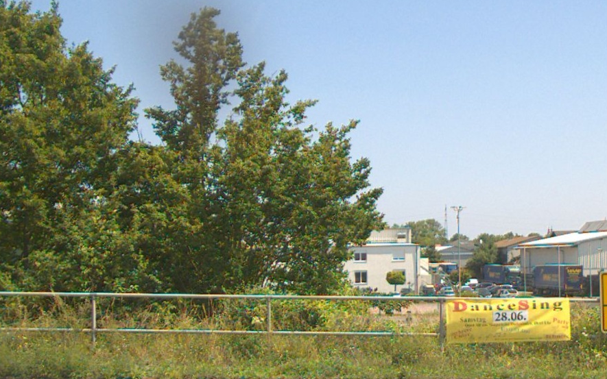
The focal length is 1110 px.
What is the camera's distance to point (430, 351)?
1859cm

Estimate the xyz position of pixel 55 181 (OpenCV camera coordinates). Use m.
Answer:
(-5.22, -0.13, 24.02)

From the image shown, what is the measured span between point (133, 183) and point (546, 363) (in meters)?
9.30

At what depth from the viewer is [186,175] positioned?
21.6m

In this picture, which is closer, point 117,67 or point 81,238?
point 81,238

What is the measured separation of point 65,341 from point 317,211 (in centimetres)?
560

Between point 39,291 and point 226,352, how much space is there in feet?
13.8

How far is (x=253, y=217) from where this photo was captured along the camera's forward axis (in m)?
21.3

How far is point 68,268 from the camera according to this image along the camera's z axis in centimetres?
2071

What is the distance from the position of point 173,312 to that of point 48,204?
376cm

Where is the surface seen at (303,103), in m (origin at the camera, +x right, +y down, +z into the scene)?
(0.01, -1.81, 24.61)

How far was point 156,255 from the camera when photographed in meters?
22.6

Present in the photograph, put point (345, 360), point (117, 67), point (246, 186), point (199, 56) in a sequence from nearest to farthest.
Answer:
point (345, 360), point (246, 186), point (199, 56), point (117, 67)

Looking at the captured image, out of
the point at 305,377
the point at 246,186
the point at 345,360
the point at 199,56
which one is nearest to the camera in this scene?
the point at 305,377

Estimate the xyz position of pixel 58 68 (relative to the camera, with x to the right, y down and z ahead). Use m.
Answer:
(-4.93, -2.31, 23.13)

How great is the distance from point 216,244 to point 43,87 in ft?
16.0

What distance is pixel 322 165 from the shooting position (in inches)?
924

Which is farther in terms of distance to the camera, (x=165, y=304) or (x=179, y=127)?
(x=179, y=127)

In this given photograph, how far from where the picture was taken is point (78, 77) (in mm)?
23431

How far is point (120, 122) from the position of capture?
2392cm

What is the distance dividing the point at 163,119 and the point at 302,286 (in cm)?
427

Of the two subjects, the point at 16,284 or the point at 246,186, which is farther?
the point at 16,284

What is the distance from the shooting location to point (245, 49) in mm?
22443
